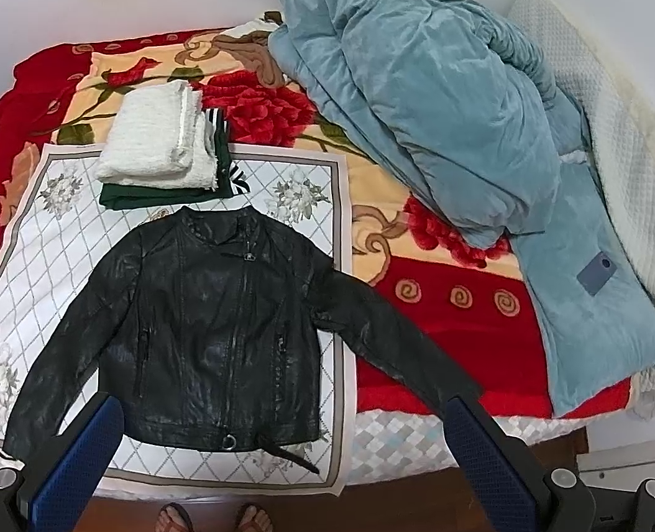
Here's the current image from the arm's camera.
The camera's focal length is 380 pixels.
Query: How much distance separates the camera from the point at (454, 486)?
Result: Depth: 107.5 centimeters.
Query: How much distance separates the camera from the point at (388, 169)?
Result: Depth: 92.5 centimeters.
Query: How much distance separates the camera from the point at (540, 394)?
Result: Depth: 72.2 centimeters.
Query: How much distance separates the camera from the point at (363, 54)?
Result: Depth: 79.4 centimeters.
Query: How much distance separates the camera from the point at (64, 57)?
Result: Depth: 100.8 centimeters.
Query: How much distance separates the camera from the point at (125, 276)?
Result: Depth: 68.9 centimeters.
